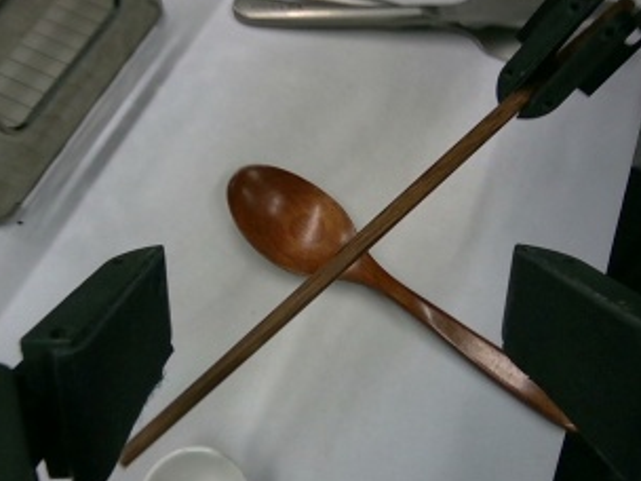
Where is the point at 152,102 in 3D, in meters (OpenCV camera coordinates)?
(-0.087, -0.072, 0.234)

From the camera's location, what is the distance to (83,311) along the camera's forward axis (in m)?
0.069

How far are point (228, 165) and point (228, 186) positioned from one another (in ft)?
0.091

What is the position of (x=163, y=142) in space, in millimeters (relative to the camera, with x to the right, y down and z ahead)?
(-79, -49, 227)

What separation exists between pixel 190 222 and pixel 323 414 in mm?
105

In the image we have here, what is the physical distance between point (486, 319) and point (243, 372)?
0.111m

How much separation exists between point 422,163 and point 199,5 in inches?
6.14

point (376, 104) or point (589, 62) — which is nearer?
point (589, 62)

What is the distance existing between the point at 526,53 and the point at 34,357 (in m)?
0.169

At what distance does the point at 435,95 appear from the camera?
0.824 ft

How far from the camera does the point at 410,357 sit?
0.666 ft

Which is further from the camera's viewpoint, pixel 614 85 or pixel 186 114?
pixel 614 85

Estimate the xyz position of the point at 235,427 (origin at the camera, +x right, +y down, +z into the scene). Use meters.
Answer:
(-0.035, 0.077, 0.187)

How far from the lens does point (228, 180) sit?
223 mm

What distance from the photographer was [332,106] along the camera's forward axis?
0.243m

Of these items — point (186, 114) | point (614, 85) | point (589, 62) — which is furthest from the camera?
point (614, 85)

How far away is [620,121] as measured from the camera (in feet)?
0.845

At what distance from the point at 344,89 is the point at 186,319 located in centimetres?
14.5

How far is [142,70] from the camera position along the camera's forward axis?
0.785ft

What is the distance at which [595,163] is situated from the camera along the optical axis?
246 millimetres

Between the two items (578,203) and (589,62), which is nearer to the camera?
(589,62)

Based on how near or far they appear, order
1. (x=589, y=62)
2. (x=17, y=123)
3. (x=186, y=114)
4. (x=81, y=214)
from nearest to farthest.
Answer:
1. (x=589, y=62)
2. (x=17, y=123)
3. (x=81, y=214)
4. (x=186, y=114)

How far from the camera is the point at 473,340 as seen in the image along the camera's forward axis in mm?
201
